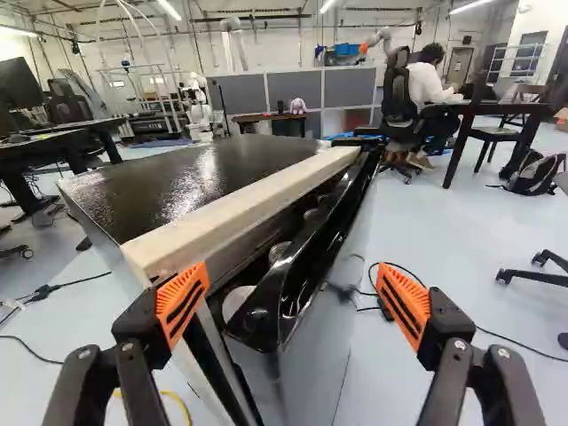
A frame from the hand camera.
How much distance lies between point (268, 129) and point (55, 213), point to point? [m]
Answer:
2.72
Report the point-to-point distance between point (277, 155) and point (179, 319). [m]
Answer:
0.34
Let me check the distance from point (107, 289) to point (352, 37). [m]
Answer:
8.49
